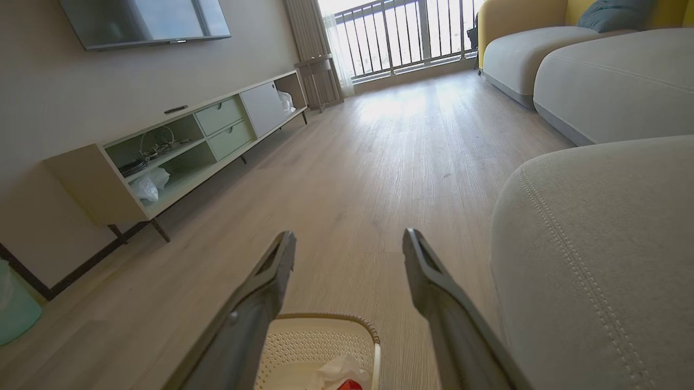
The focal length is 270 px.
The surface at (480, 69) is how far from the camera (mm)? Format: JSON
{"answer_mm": 2373}
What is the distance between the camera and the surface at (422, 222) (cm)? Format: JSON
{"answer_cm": 90.2}
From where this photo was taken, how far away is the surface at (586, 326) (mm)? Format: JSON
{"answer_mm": 221}
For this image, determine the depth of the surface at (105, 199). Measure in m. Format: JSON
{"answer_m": 1.109}
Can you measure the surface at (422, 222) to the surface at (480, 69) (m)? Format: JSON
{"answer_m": 2.124}
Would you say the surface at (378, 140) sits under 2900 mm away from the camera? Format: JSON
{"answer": true}
